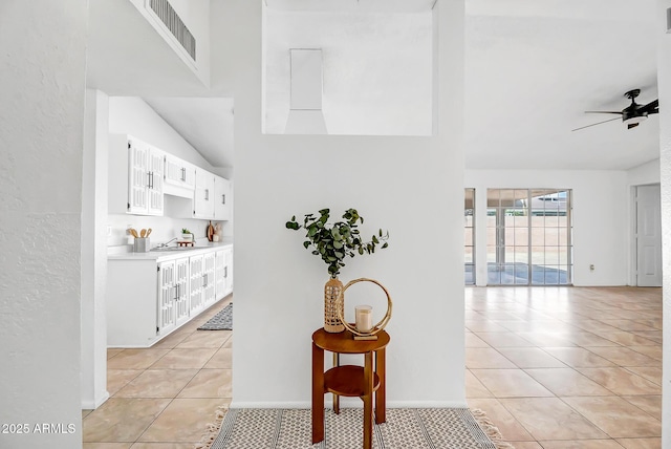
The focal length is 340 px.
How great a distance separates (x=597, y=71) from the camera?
3.86m

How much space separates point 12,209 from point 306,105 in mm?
2903

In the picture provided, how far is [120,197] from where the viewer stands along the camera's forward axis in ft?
11.1

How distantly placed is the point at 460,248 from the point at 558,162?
552cm

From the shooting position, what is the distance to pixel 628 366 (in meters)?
2.92

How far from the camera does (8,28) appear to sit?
584 mm

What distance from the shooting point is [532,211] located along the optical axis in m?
6.84

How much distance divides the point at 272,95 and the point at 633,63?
13.3ft

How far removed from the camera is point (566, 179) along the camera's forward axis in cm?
683

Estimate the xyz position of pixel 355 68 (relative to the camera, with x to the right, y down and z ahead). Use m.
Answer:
(0.22, -1.69, 3.69)

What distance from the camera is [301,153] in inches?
87.2

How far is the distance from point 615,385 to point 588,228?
5290mm

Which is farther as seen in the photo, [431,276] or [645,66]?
[645,66]

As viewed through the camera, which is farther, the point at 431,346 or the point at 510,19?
the point at 510,19

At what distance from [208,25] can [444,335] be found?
2523 mm

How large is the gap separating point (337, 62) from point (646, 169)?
651cm

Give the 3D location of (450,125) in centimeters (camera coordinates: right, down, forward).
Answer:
(75, -65, 222)

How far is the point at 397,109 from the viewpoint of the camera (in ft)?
15.1

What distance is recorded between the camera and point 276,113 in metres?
4.62

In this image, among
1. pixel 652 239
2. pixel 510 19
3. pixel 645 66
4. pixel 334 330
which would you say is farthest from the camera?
pixel 652 239

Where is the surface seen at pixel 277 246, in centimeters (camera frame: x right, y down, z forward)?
(-38, 14, 221)

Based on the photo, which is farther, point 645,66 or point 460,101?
point 645,66

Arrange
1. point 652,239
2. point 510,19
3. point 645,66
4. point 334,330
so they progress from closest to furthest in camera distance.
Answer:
point 334,330 → point 510,19 → point 645,66 → point 652,239
